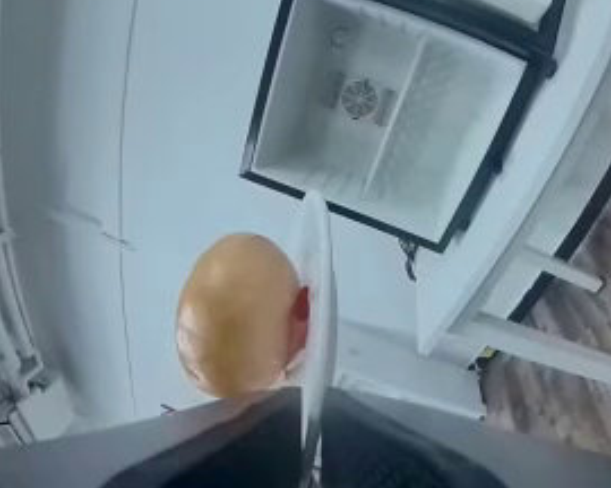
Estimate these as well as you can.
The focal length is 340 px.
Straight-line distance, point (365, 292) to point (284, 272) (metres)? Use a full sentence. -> The Euclidean distance from point (365, 292) to point (284, 272) measures 1.48m.
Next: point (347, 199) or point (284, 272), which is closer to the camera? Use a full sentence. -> Checking point (347, 199) against point (284, 272), the one with less depth is point (284, 272).
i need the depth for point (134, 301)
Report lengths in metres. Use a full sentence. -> Judging by eye, point (134, 301) is 2.12m from the camera.
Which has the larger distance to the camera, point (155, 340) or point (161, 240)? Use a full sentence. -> Measured from the camera, the farther of point (155, 340) and point (161, 240) is point (155, 340).
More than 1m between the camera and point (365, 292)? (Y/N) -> Y
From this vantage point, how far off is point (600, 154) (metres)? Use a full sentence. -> Point (600, 154) appears at a camera distance of 1.02m.
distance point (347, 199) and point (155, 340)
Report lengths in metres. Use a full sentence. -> The vector from point (347, 199) to point (155, 340) has a length of 2.08m.
